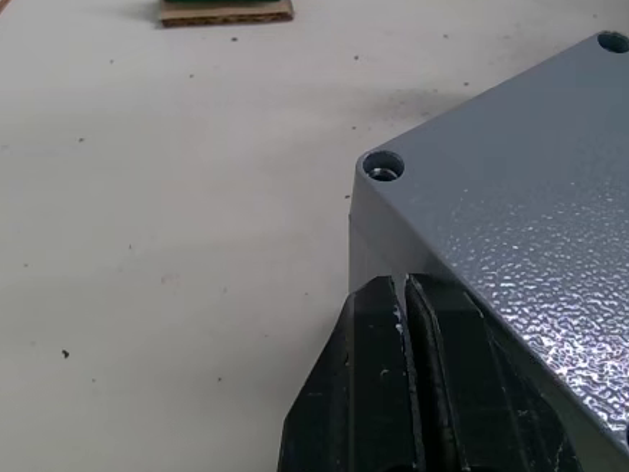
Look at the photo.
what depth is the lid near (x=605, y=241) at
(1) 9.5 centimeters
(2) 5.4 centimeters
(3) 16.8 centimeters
(1) 9.5 centimeters
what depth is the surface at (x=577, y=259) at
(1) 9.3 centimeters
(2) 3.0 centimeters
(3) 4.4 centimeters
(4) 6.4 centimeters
(1) 9.3 centimeters
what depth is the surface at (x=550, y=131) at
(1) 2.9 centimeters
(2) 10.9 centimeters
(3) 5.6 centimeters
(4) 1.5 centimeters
(2) 10.9 centimeters
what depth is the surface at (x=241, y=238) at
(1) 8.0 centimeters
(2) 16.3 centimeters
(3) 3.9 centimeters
(2) 16.3 centimeters
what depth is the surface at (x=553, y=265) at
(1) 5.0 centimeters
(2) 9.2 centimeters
(2) 9.2 centimeters
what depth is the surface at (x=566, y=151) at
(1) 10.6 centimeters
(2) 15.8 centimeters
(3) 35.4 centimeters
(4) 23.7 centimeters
(1) 10.6 centimeters
